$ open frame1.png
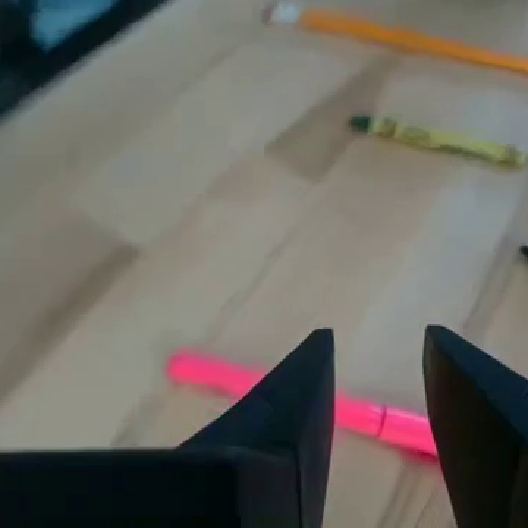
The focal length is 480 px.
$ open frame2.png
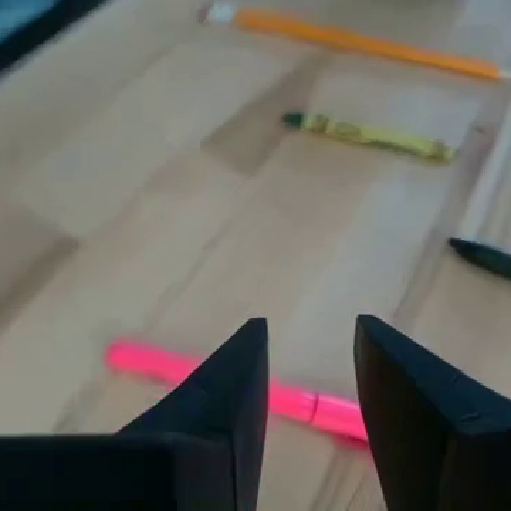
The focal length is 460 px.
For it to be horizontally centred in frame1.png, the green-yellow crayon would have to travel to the left.
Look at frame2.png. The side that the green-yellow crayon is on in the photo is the right.
